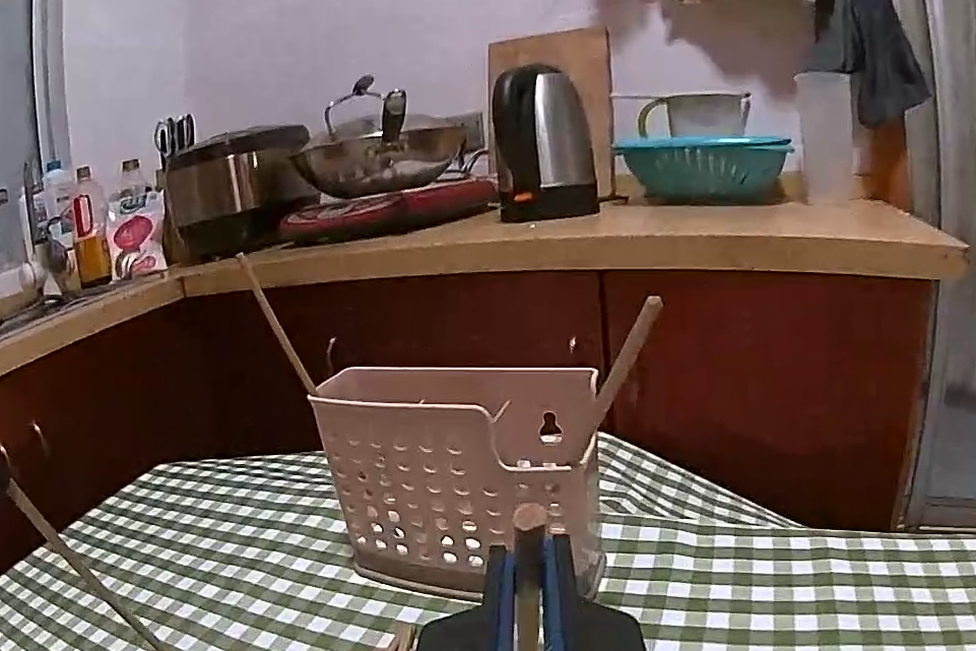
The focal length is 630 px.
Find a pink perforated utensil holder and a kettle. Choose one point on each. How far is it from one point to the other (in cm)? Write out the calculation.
Pink perforated utensil holder: pixel (433, 454), depth ≈ 37.7 cm
Kettle: pixel (540, 124), depth ≈ 80.2 cm
Gap across the image ≈ 42.8 cm
Depth gap = 80.2 - 37.7 = 42.5 cm
Distance = sqrt(gap across the image^2 + depth gap^2) = sqrt(42.8^2 + 42.5^2) = 60.3 cm
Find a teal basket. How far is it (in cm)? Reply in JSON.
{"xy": [670, 166], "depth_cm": 88.4}
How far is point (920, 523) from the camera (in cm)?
134.9
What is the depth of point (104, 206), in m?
1.097
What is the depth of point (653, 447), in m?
0.755
